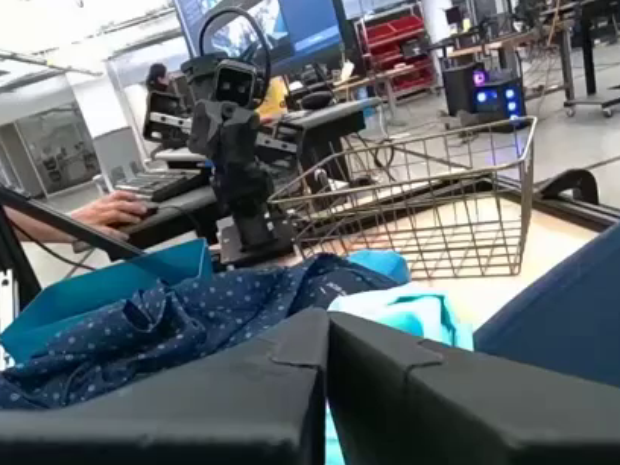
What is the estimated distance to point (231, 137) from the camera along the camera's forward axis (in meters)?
0.54

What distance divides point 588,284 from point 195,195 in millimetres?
955

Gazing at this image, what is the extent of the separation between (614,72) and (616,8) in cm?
76.7

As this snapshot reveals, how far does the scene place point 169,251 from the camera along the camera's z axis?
0.73 meters

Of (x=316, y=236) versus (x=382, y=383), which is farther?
(x=316, y=236)

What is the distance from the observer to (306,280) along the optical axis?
437 millimetres

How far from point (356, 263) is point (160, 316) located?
18.5cm

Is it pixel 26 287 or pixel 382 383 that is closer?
pixel 382 383

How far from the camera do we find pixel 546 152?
13.266 feet

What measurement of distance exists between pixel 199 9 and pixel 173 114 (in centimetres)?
97.4

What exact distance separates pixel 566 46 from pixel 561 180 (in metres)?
5.27

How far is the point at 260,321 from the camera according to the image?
398 millimetres

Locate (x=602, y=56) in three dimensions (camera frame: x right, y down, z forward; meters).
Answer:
(3.012, -1.808, 5.307)

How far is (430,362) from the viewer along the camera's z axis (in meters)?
0.06

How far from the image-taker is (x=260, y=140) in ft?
1.96

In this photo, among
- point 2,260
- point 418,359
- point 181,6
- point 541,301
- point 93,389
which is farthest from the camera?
point 181,6

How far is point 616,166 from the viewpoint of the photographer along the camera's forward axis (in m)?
3.35

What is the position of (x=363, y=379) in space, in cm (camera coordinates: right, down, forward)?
(0.8, 2.1, 7.2)

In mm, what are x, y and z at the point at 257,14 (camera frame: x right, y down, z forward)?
(-128, -523, 1189)

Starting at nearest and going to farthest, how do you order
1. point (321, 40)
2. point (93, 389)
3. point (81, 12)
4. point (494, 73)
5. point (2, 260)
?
point (93, 389)
point (2, 260)
point (321, 40)
point (81, 12)
point (494, 73)

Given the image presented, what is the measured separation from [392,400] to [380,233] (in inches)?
25.71

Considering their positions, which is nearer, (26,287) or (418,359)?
(418,359)

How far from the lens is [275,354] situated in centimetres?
6.1
